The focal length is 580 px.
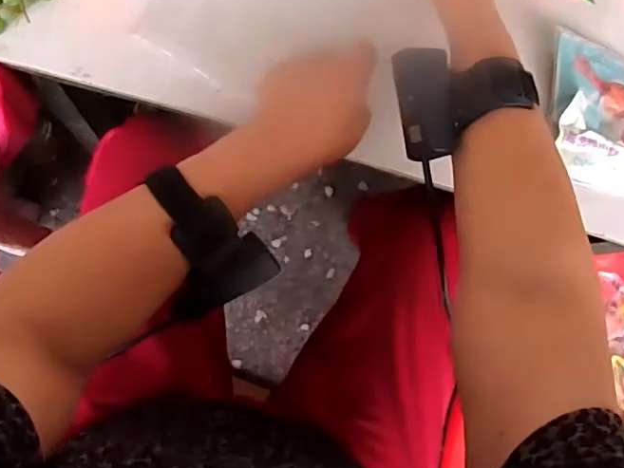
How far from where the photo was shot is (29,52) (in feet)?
1.35

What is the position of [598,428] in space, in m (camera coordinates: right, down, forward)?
(0.131, 0.091, 0.233)

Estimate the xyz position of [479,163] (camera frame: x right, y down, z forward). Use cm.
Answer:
(10.4, -4.2, 34.7)

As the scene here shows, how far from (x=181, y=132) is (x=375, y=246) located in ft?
0.63

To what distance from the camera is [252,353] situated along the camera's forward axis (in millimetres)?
881

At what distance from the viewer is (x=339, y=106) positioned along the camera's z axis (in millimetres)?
392

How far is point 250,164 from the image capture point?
0.35 meters

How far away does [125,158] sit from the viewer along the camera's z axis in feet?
1.51

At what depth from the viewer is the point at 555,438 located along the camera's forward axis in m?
0.23

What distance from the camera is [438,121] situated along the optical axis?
0.35m

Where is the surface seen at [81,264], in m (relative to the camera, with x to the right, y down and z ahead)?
(-0.119, 0.018, 0.286)

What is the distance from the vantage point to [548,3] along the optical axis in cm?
48.0

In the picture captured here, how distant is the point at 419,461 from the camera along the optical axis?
44.5 centimetres
